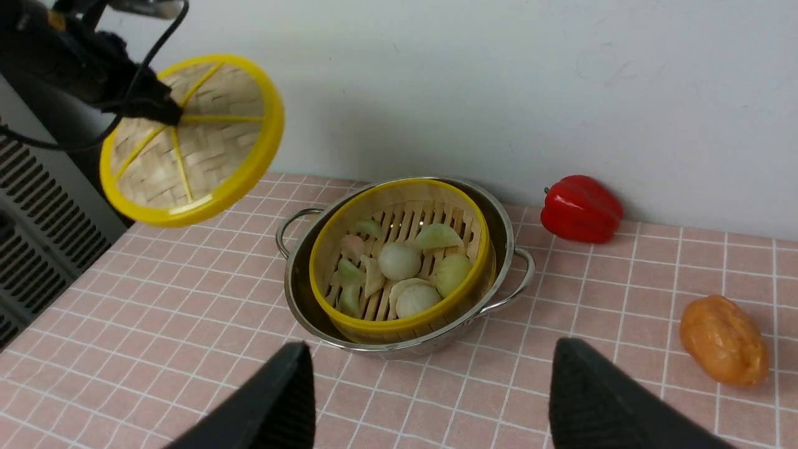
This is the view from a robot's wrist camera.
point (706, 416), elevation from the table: 0.0 centimeters
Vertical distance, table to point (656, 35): 24.1 centimeters
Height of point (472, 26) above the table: 25.4 centimeters
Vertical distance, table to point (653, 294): 0.0 centimeters
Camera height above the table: 54.3 centimeters
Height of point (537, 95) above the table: 17.0 centimeters
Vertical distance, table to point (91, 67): 37.7 centimeters
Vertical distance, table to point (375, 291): 4.6 centimeters
